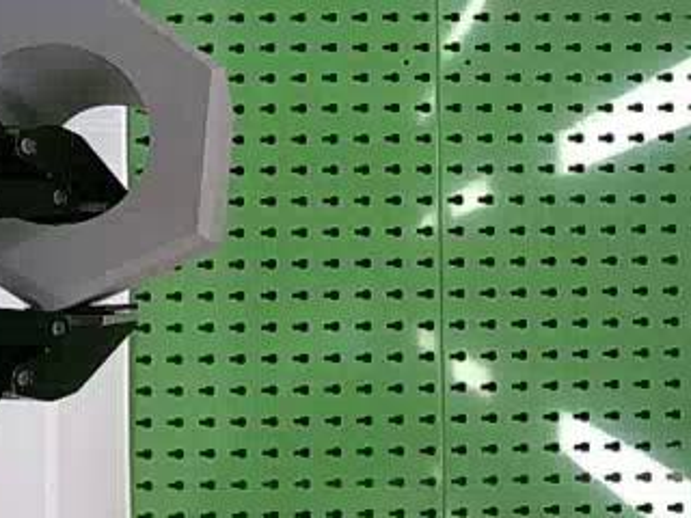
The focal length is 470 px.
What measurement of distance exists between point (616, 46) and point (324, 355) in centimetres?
68.9

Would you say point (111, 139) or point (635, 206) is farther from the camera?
point (635, 206)

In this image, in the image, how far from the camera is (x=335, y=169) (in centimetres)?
76.3

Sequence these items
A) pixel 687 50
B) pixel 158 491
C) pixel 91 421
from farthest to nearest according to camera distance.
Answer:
pixel 687 50 > pixel 158 491 > pixel 91 421

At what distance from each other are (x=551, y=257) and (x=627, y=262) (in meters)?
0.12

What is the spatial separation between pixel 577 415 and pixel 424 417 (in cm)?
24.9

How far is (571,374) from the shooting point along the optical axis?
757 millimetres

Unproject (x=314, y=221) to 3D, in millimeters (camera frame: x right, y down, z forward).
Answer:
(-51, -60, 741)

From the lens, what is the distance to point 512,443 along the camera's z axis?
74.7 centimetres

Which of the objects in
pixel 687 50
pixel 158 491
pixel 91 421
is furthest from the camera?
pixel 687 50

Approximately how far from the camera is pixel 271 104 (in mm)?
742

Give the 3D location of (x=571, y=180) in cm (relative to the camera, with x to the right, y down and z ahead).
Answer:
(36.3, -12.7, 76.7)

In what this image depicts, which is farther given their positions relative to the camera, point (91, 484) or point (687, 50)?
point (687, 50)

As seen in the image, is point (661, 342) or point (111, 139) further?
point (661, 342)

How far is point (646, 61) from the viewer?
0.78m

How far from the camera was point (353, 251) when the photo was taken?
29.24 inches

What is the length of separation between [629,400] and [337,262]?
518 mm

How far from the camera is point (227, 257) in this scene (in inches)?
28.80

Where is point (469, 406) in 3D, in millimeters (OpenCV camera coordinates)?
(196, 235, 745)

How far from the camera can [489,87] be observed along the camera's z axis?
0.76 meters

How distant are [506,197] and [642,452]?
1.520ft

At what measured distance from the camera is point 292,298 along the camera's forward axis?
734mm

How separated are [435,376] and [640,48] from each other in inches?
24.90
